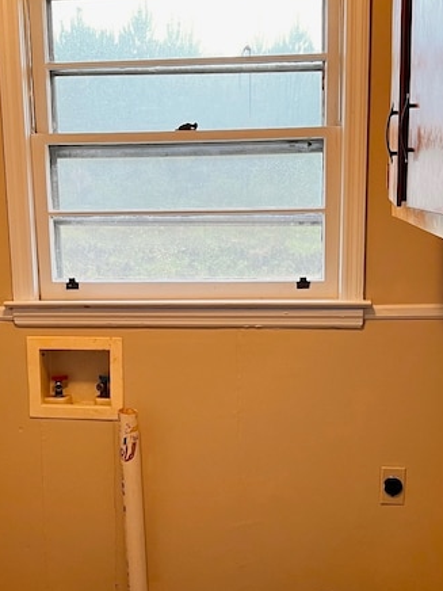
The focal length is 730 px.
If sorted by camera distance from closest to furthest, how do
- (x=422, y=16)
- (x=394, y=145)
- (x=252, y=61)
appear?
(x=422, y=16)
(x=394, y=145)
(x=252, y=61)

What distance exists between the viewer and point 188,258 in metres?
2.30

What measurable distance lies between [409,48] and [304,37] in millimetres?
841

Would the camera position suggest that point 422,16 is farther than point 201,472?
No

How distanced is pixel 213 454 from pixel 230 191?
2.71 ft

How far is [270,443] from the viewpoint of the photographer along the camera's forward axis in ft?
7.54

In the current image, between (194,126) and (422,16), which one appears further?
(194,126)

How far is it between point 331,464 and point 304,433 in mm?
131

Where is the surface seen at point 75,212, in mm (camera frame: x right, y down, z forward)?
(-459, -259, 2296)

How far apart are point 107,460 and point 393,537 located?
0.94 m

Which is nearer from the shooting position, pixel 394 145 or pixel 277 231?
pixel 394 145

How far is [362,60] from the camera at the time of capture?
6.94ft

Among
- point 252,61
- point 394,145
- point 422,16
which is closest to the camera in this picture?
point 422,16

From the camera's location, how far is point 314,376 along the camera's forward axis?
2257 mm

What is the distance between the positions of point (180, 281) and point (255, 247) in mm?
255

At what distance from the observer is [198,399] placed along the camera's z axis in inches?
90.4

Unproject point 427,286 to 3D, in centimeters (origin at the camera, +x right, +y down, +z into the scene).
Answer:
(61, -2, 220)

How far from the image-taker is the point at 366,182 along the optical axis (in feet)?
7.11

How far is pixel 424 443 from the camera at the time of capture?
7.41ft

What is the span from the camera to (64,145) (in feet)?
7.55

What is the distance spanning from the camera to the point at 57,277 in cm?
234

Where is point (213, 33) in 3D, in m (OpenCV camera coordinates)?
(-0.03, -0.78, 2.23)

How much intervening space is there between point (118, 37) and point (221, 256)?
735mm
